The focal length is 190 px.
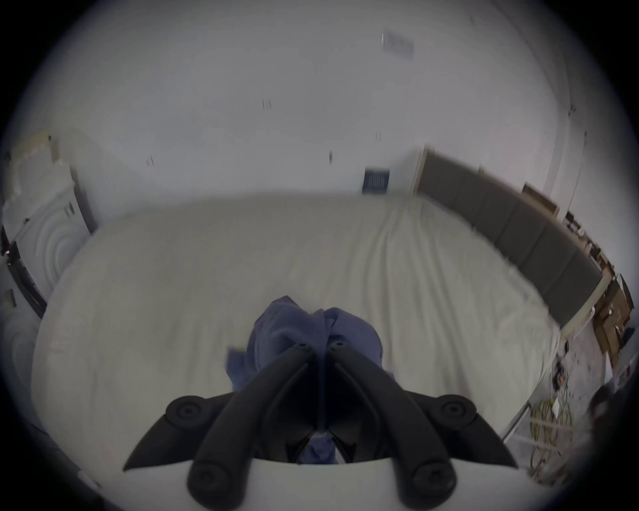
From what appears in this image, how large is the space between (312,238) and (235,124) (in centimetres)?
70.5

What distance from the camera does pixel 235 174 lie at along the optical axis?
0.861 m

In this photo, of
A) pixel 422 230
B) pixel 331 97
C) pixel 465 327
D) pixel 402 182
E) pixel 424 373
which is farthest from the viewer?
pixel 402 182

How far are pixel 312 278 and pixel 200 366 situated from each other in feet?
1.003

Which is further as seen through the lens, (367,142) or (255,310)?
(367,142)

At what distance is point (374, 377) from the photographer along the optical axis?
65 mm

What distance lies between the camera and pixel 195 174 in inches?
31.05

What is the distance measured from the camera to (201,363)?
0.259 m

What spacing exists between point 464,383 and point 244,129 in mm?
1190

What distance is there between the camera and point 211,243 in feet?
1.722

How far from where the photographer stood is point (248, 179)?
898 mm

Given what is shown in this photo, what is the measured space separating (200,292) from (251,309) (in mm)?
139

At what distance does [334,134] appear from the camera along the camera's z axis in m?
0.869

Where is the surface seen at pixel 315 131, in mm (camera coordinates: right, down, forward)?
(-25, -640, 836)

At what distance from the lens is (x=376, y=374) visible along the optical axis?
0.067 meters

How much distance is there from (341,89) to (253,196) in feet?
2.353

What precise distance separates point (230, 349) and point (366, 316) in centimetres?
27.4

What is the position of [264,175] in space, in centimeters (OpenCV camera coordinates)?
(-29.0, -42.8, 91.2)

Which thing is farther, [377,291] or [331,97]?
[331,97]

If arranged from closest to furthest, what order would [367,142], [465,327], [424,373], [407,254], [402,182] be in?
1. [424,373]
2. [465,327]
3. [407,254]
4. [367,142]
5. [402,182]

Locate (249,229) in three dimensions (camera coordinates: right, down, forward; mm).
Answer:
(-234, -88, 598)

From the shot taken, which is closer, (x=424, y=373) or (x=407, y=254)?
(x=424, y=373)

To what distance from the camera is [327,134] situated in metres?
0.860
